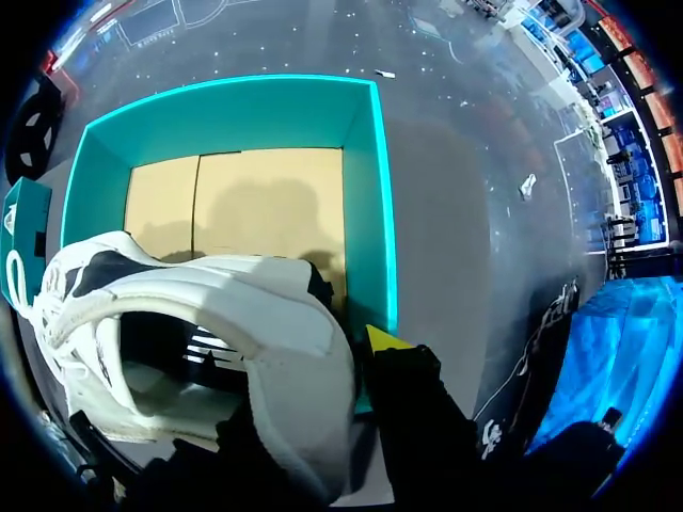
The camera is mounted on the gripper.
[INFO] the surface at [470, 164] camera depth: 14.5 inches
[INFO] the surface at [385, 242] camera depth: 6.7 inches
[INFO] the surface at [298, 190] camera depth: 11.4 inches
[INFO] the surface at [459, 184] camera depth: 14.1 inches
[INFO] the surface at [467, 156] camera depth: 14.6 inches
[INFO] the surface at [410, 162] camera depth: 13.3 inches
[INFO] sensor-to-surface at [362, 179] distance: 8.7 inches
[INFO] range the surface at [298, 190] to the surface at [362, 179]: 4.2 inches
